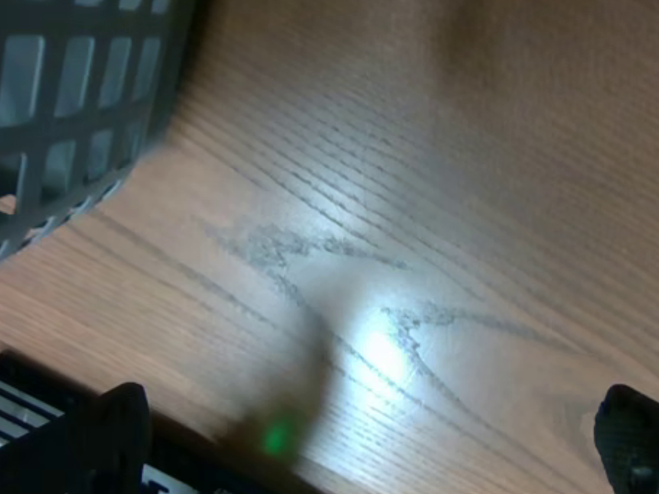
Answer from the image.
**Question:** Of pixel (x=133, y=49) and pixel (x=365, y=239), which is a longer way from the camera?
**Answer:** pixel (x=365, y=239)

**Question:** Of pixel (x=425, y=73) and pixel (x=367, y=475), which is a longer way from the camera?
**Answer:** pixel (x=367, y=475)

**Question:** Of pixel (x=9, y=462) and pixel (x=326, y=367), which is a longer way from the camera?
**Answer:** pixel (x=326, y=367)

